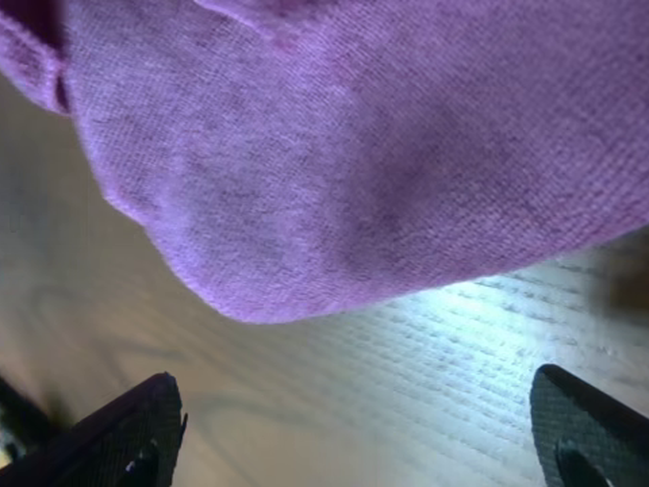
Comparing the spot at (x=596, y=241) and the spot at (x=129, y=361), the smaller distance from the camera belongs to the spot at (x=596, y=241).
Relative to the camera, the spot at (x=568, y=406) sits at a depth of 7.5 centimeters.
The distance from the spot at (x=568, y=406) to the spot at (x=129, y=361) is 26.9 centimeters.
